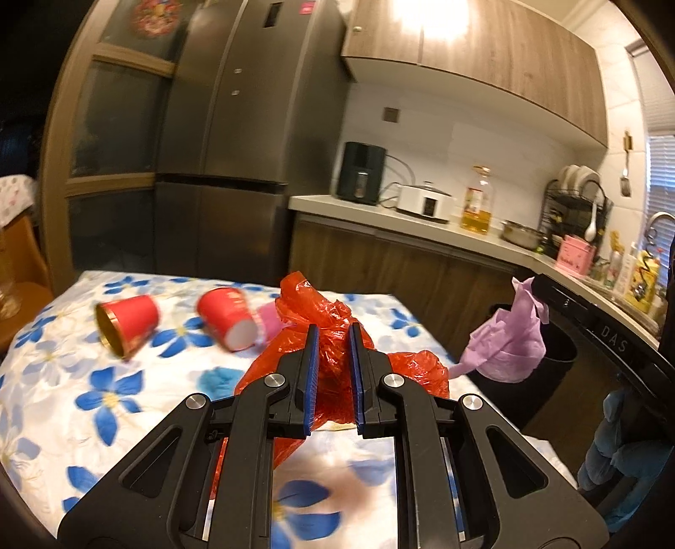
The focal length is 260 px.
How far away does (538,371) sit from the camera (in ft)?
0.932

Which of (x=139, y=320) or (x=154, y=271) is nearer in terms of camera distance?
(x=139, y=320)

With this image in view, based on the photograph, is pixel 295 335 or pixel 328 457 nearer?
pixel 295 335

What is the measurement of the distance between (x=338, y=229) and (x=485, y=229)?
2.465 feet

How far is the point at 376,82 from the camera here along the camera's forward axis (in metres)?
1.180

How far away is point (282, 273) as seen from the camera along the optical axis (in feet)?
3.448

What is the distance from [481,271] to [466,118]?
3.082ft

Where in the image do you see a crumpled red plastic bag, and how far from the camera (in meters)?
[321, 313], 0.137 meters

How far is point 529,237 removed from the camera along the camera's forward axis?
3.373ft

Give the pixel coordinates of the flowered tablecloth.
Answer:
(106, 380)

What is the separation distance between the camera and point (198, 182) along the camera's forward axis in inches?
35.67

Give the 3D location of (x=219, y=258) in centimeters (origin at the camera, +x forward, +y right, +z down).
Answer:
(97.4, -47.1, -4.2)

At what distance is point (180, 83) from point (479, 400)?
1.386 metres

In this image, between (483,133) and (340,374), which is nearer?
(340,374)

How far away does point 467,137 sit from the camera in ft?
3.891

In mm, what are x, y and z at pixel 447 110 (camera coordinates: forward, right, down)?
(1168, 646, -908)

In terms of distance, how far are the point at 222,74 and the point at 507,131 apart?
151.0 cm

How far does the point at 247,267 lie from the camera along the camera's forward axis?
95.8 cm

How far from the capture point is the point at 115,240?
0.886 m
